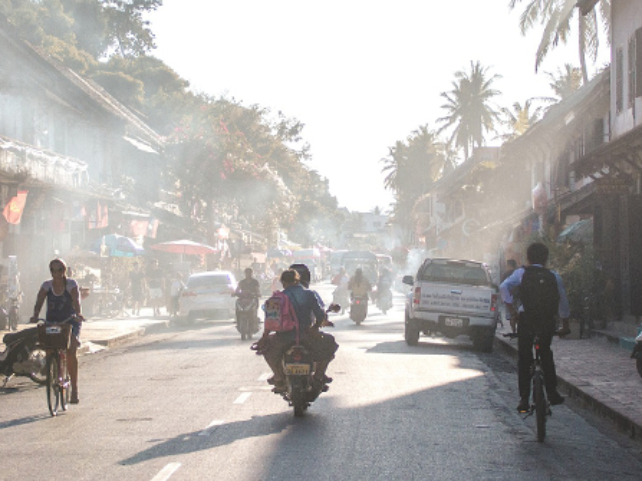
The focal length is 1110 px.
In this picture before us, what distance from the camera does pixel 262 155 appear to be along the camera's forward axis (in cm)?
7090

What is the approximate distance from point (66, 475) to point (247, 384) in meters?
7.63

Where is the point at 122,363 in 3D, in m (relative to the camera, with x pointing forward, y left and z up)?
(21.07, 3.76, -2.34)

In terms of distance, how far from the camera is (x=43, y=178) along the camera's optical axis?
32865 mm

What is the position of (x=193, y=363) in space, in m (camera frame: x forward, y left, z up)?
(20.43, 2.35, -2.27)

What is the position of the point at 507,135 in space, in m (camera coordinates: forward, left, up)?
(70.51, -11.77, 6.62)

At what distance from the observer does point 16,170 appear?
99.6ft

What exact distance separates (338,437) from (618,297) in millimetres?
19250

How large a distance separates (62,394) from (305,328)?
3113 millimetres

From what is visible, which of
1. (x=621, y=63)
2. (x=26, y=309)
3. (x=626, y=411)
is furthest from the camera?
(x=26, y=309)

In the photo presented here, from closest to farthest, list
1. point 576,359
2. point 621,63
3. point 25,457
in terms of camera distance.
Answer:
point 25,457 → point 576,359 → point 621,63

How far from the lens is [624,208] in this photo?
2902 centimetres

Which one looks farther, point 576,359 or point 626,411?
point 576,359

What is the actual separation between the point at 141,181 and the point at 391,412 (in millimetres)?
47792

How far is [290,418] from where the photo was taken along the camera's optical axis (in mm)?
12750

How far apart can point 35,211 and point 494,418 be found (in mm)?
24952

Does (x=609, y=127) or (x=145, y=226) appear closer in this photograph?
(x=609, y=127)

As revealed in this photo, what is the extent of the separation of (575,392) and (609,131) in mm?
16344

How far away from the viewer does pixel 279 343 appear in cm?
1327

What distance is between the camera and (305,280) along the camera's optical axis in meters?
14.5

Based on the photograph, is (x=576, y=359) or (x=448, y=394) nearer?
(x=448, y=394)

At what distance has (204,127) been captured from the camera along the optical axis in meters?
62.7

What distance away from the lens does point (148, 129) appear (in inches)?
2446
